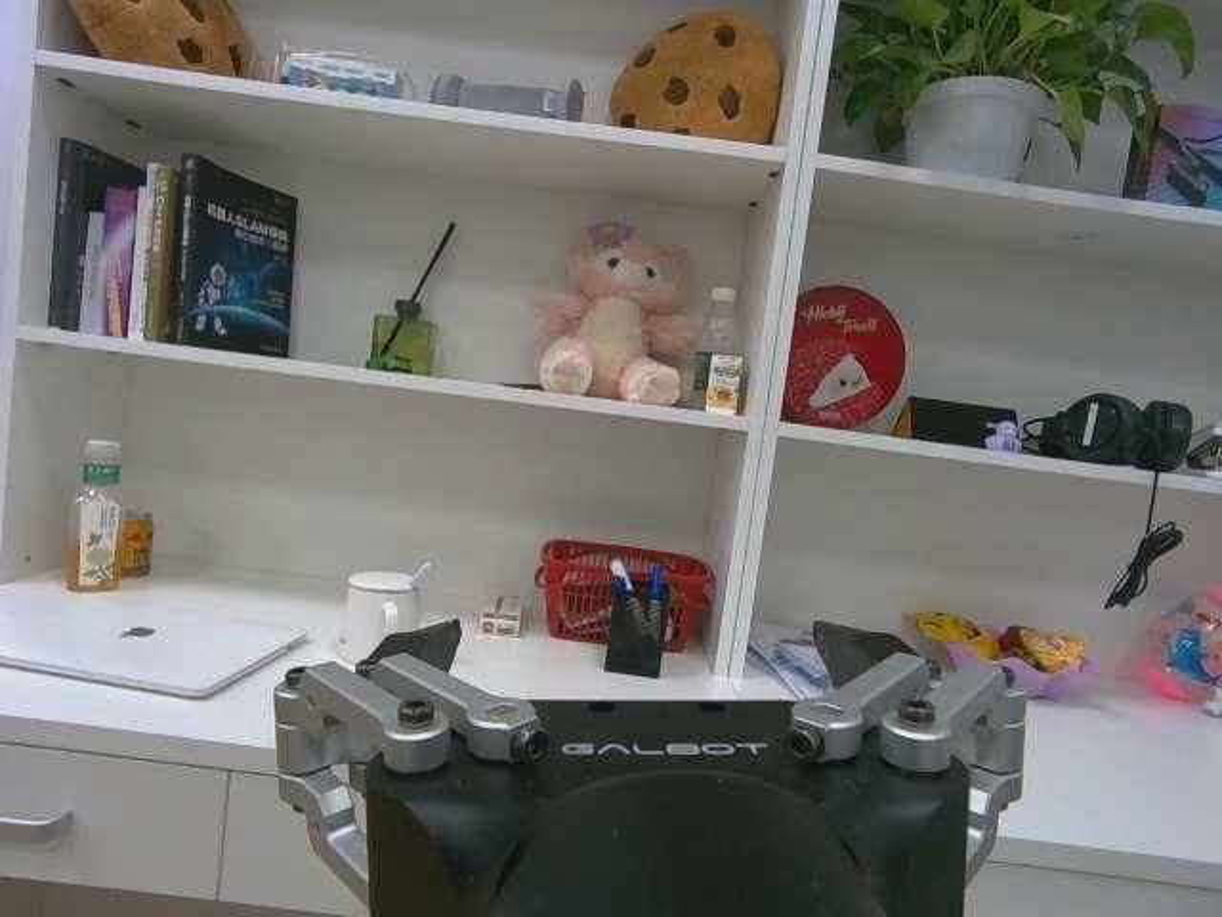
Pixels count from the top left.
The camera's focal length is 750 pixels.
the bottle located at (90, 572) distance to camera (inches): 39
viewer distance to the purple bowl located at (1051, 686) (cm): 103
